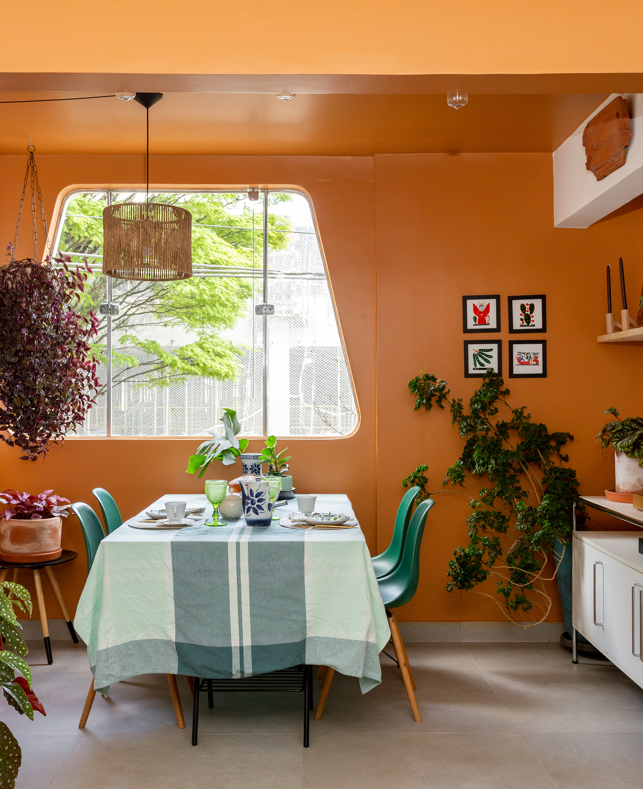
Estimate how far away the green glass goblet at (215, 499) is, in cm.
361.9
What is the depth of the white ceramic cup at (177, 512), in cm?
320.5
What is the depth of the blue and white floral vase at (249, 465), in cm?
397.3
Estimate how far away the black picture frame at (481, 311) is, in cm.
429.7
